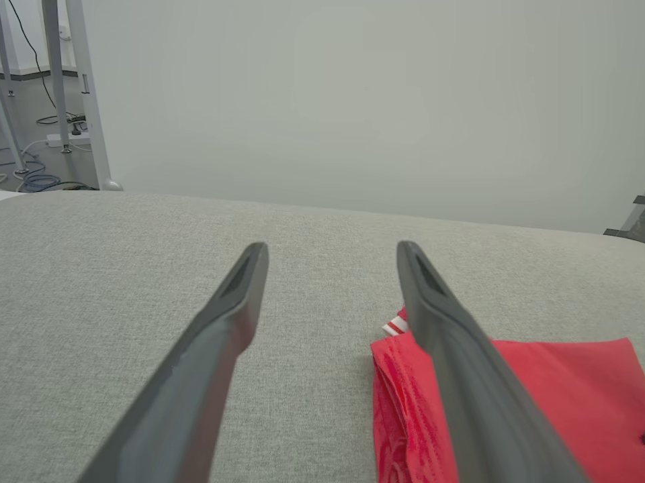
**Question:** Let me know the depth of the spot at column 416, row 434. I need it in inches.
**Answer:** 7.2 inches

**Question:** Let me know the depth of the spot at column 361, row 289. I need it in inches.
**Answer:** 12.6 inches

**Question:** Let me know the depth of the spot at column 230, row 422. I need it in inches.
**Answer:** 8.1 inches

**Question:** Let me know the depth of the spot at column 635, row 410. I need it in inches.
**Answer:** 9.3 inches

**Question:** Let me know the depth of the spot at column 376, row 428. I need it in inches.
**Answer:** 8.4 inches

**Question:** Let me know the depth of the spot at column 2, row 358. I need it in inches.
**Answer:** 8.5 inches

